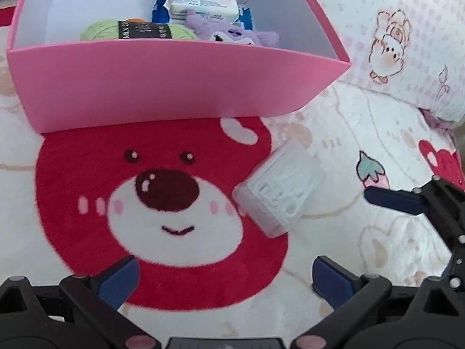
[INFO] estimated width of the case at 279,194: 57mm
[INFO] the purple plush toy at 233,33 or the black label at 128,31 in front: The black label
